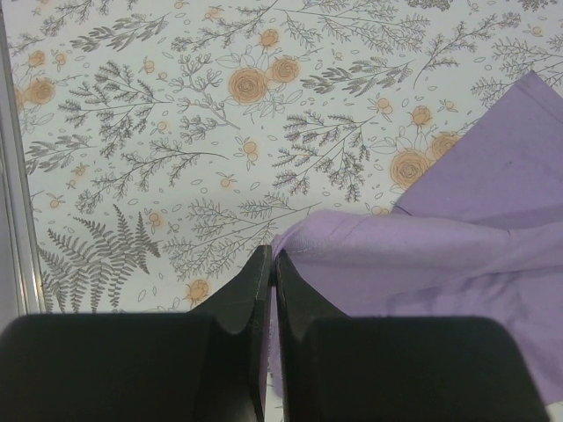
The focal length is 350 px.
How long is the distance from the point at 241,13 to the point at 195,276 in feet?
0.904

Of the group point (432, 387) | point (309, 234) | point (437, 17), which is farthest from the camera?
point (437, 17)

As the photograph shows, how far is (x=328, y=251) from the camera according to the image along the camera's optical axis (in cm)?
17.7

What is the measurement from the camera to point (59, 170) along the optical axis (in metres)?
0.351

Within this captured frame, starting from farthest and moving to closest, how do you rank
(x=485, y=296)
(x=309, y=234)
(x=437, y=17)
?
(x=437, y=17), (x=485, y=296), (x=309, y=234)

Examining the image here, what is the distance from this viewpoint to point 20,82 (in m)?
0.366

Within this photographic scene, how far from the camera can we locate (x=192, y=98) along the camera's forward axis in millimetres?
352

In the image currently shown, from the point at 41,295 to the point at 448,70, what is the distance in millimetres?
461

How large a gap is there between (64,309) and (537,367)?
0.433 meters

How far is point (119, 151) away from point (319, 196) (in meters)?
0.208

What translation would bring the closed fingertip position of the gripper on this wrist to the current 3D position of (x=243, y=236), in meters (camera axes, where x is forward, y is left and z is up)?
(0.182, 0.029, -0.004)

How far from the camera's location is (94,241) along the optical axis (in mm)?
340

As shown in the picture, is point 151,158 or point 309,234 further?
point 151,158

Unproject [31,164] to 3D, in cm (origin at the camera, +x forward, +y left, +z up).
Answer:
(35.4, 25.3, 5.1)

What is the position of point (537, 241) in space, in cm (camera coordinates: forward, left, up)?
(28.2, -21.7, -2.2)

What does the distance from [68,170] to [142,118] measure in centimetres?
9.3

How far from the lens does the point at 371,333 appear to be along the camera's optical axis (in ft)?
0.107

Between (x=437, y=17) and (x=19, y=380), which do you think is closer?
(x=19, y=380)

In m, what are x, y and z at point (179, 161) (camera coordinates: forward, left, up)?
(0.344, 0.095, 0.053)

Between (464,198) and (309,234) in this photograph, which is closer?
(309,234)

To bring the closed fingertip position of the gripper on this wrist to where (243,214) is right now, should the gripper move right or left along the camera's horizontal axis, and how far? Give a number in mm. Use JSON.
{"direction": "left", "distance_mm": 29}

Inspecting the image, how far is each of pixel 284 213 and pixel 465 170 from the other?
17.7cm

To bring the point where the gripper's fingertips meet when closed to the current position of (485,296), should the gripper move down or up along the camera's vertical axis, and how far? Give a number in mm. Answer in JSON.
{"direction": "down", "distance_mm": 54}

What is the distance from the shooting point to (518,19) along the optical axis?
0.341m

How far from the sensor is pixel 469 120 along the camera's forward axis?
0.332 metres

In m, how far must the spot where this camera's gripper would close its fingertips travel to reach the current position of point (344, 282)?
0.077

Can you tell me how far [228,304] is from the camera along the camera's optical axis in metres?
0.085
